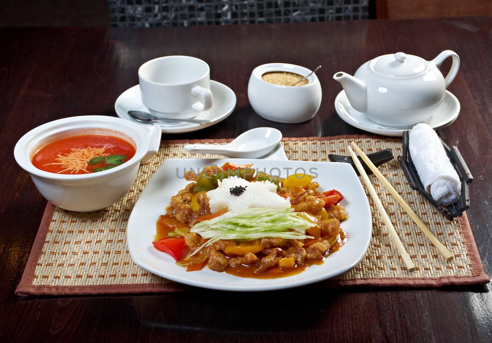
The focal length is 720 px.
depth at the white saucer near <372, 127> - 96 centimeters.
d(the white teapot near <399, 87>, the woven placemat near <115, 269>) - 43 centimeters.
the white teapot range from camera - 92 centimeters.
